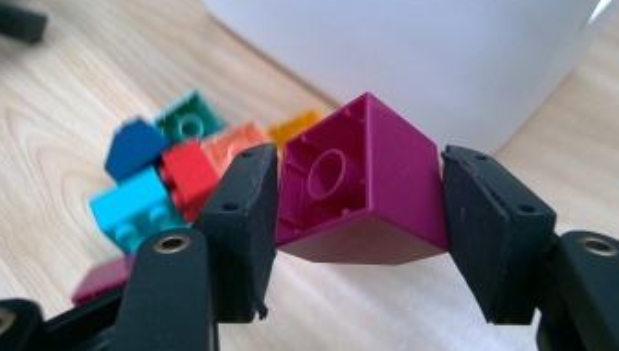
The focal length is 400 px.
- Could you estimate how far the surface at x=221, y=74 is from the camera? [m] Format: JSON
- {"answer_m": 0.274}
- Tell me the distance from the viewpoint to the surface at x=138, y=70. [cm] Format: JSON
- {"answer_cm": 28.1}
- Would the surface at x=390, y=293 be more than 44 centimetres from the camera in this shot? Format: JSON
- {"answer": false}
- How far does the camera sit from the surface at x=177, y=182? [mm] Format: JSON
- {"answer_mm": 187}
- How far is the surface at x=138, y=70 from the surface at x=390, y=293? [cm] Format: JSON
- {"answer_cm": 22.4}
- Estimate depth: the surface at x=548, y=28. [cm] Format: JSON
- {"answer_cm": 13.1}
